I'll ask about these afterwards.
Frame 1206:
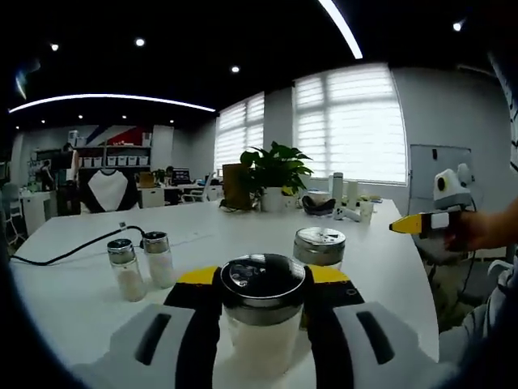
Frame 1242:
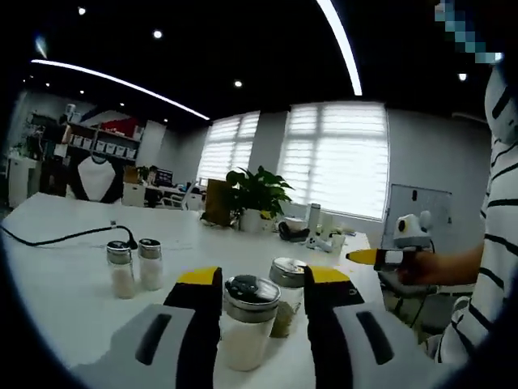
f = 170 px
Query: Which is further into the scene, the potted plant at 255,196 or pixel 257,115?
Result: Pixel 257,115
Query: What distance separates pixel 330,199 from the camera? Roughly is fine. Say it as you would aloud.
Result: Two thousand two hundred fifty-four millimetres
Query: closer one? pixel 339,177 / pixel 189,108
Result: Pixel 339,177
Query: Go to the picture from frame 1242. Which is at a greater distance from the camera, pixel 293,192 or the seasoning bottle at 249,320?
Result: Pixel 293,192
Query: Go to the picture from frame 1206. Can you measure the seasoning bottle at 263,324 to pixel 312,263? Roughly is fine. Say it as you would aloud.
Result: Seventy-seven millimetres
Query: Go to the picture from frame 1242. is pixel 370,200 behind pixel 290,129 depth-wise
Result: No
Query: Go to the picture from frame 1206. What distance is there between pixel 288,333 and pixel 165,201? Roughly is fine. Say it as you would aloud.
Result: Three thousand one hundred eighty-seven millimetres
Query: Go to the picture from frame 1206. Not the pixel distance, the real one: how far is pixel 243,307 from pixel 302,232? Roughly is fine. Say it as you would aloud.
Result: One hundred seven millimetres
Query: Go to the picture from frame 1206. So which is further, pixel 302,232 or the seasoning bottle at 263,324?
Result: Pixel 302,232
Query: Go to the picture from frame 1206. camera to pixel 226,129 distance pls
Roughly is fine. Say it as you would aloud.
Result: Three thousand eight hundred thirty-seven millimetres
